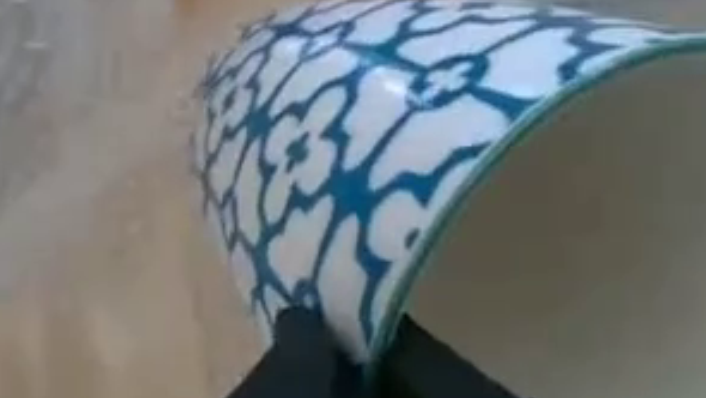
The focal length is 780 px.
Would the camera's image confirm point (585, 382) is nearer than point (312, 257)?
No

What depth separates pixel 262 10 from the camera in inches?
10.59

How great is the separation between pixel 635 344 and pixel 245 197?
81mm

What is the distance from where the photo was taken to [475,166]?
0.295ft

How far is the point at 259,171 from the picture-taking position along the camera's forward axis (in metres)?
0.123

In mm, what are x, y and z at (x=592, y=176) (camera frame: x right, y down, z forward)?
(43, -4, 146)

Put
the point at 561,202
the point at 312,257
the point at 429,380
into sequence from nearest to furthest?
the point at 429,380
the point at 312,257
the point at 561,202

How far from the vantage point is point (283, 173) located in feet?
0.383

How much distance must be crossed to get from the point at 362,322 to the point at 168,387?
0.178m

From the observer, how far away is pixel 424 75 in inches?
4.26

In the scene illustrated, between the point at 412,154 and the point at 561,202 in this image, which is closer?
the point at 412,154

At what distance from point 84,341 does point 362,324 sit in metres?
0.224

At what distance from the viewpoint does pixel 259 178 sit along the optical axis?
0.122 meters

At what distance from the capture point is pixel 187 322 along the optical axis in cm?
25.4

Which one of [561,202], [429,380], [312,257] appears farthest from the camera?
[561,202]

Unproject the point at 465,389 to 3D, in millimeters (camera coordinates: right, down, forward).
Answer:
(11, 20, 80)

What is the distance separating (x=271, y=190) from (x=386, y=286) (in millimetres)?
33

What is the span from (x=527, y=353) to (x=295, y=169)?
0.212ft

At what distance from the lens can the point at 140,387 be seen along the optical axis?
0.261m

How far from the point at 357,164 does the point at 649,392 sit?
0.082 meters

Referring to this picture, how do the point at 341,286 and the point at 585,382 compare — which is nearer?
the point at 341,286

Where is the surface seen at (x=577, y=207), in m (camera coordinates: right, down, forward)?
(0.042, 0.002, 0.149)

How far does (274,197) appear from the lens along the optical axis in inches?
4.60
